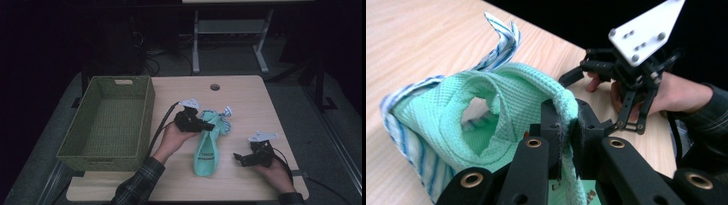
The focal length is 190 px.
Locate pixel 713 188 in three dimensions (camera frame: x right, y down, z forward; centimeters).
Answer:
(4.7, 2.4, 5.2)

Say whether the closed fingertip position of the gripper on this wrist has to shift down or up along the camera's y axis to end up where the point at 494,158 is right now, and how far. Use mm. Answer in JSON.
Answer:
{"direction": "down", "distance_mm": 33}

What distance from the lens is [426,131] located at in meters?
0.13

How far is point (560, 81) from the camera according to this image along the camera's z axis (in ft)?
0.94

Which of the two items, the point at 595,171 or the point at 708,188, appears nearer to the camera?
the point at 708,188

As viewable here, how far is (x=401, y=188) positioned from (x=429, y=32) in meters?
0.23

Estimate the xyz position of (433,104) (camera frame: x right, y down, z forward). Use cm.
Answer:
(-8.8, 0.2, 14.2)

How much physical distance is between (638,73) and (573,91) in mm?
111

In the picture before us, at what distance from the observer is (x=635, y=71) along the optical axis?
0.22m

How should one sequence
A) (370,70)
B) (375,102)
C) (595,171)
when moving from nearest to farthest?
1. (595,171)
2. (375,102)
3. (370,70)

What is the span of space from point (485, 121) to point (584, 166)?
0.16m

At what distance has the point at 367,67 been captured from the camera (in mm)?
222

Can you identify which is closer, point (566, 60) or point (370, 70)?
point (370, 70)

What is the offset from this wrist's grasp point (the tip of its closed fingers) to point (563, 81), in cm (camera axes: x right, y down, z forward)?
(1.6, -4.0, 17.4)

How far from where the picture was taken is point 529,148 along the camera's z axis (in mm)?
68

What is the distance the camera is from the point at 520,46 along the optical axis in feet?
1.12

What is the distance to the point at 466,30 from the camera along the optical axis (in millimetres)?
321

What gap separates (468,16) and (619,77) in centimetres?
29.6

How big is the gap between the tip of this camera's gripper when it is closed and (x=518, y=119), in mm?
38

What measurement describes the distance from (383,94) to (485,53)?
145 mm

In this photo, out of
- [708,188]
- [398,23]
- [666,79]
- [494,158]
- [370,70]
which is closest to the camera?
[708,188]

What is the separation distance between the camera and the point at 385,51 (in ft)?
0.80

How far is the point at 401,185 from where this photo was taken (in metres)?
0.16

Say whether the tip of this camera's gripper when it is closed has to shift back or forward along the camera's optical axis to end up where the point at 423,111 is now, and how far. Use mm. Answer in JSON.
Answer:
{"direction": "forward", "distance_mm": 22}

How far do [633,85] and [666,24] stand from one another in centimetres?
7.4

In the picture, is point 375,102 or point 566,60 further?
point 566,60

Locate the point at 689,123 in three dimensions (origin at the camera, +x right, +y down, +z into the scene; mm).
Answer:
(237, 34, 304)
